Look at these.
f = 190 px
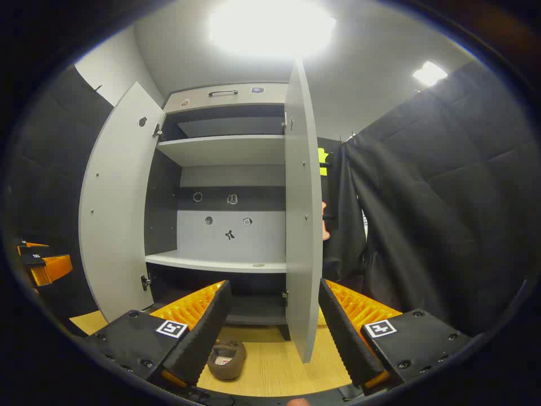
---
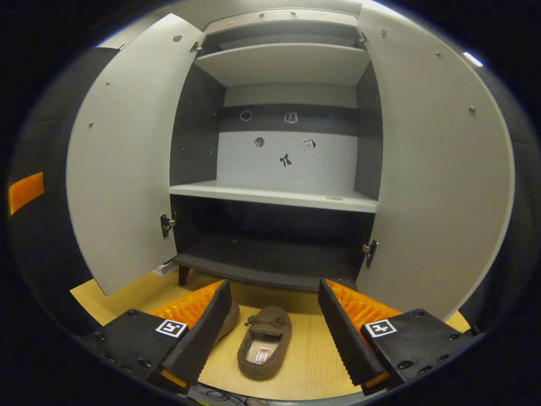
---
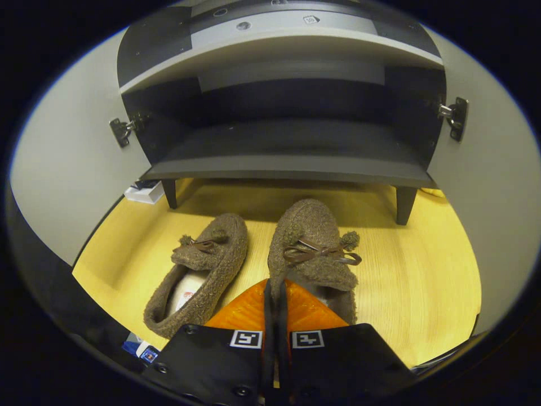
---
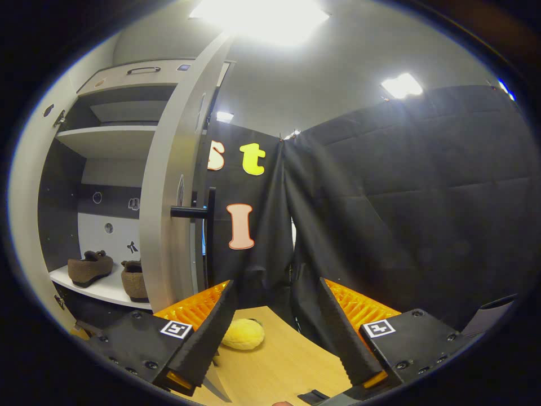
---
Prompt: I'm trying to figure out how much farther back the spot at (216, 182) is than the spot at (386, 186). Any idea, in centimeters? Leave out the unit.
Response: 41.6

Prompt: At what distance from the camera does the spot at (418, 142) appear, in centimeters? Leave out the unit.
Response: 58.2

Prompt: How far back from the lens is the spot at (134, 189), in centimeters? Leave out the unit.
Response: 53.2

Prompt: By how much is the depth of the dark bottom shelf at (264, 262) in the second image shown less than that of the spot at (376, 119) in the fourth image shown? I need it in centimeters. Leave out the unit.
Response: 33.4

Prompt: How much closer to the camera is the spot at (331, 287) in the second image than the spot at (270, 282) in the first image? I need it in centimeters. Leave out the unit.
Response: 60.3

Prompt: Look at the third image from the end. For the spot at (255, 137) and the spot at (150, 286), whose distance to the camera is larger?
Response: spot at (255, 137)

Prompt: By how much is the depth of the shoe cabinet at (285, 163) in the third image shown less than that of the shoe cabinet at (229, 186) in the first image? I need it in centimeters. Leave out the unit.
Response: 61.0

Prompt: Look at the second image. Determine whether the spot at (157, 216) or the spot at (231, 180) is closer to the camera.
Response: spot at (157, 216)

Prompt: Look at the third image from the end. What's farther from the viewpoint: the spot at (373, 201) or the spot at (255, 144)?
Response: spot at (255, 144)

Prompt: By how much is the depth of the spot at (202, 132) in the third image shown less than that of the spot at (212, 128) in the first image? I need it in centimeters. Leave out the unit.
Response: 35.0

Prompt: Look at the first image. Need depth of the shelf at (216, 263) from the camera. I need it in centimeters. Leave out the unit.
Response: 53.8

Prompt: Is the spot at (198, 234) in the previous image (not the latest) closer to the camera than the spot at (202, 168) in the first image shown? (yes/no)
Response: Yes

